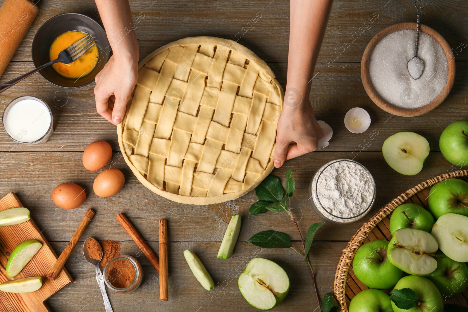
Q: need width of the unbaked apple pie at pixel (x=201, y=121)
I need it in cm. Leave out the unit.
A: 27.0
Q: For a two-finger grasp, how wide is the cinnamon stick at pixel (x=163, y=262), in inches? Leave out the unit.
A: 0.5
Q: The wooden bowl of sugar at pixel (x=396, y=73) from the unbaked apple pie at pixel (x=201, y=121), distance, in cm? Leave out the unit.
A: 33.5
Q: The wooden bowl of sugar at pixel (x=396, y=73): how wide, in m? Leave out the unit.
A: 0.156
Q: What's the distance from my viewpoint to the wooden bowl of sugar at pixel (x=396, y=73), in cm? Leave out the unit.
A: 65.7
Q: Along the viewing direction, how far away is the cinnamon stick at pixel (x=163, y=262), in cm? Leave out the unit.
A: 63.8
